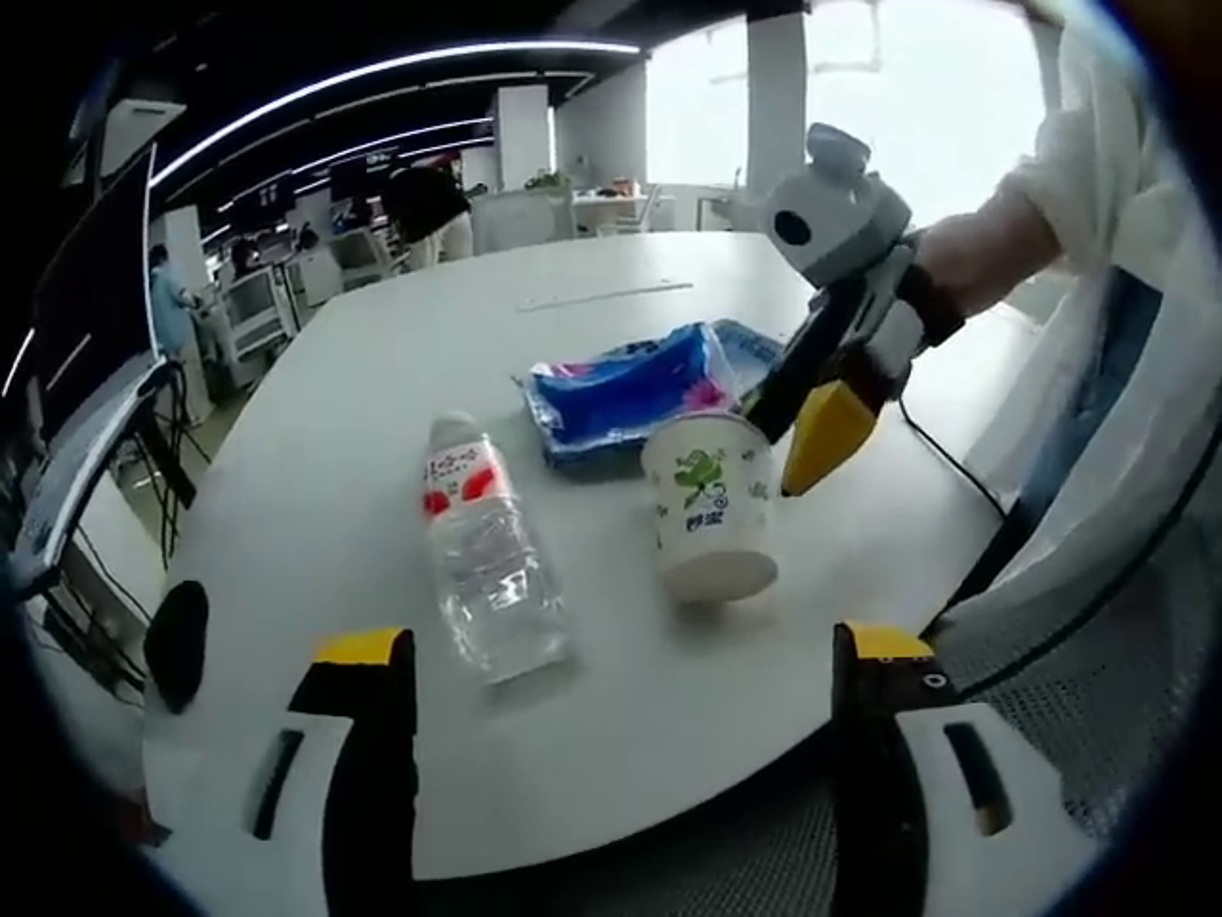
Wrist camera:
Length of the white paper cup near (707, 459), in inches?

Estimated 3.8 inches.

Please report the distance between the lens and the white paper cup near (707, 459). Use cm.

Approximately 18.9 centimetres.

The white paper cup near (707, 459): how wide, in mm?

Looks like 56 millimetres.

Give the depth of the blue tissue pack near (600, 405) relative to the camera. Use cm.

That's 27.7 centimetres.

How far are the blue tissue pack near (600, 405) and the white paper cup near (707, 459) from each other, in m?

Around 0.111 metres.

